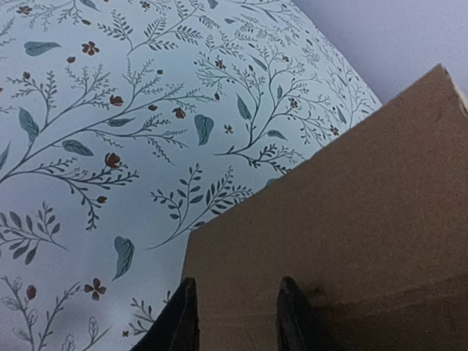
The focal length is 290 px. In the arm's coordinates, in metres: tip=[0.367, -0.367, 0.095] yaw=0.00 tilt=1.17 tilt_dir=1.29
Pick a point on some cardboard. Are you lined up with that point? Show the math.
Cardboard: pixel (390, 228)
Where the gripper would land if it went straight down: (153, 304)
Gap right in the image ≈ 0.014 m
Gap up in the image ≈ 0.009 m
Image right, in the arm's axes = (cos(yaw), sin(yaw)) = (cos(0.00), sin(0.00)) = (1.000, 0.000)
Image up, in the arm's axes = (-sin(yaw), cos(yaw)) = (0.000, 1.000)
Move = gap right × image right + gap up × image up = 0.014 × (1.000, 0.000) + 0.009 × (0.000, 1.000) = (0.014, 0.009) m
New position = tip + move = (0.367, -0.367) + (0.014, 0.009) = (0.381, -0.358) m
Length of the move = √(0.014² + 0.009²) = 0.017 m
Lined up (within 0.02 m)? 0.017 < 0.02, so yes
